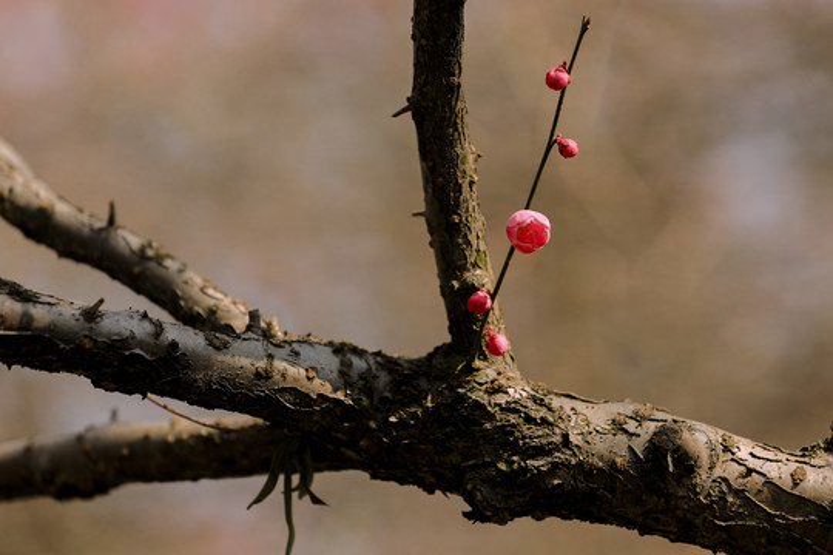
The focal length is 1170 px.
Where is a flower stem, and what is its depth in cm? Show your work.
Location: (536, 185)
Endpoints: (471, 361), (588, 19)
Size in pixels = sqrt((588 - 471)^2 + (361 - 19)^2) = 361 px
Real size ≈ 10.5 cm
Distance from the camera = focal length * real size / size in pixels = 1170 * 10.5 / 361 = 34.0 cm
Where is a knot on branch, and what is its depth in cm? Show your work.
Location: (676, 450)
Endpoints: (645, 446), (708, 457)
Size in pixels = sqrt((708 - 645)^2 + (457 - 446)^2) = 64 px
Real size ≈ 2.0 cm
Distance from the camera = focal length * real size / size in pixels = 1170 * 2.0 / 64 = 36.6 cm
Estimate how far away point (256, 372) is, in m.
0.363
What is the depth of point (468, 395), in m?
0.379
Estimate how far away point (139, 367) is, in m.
0.349
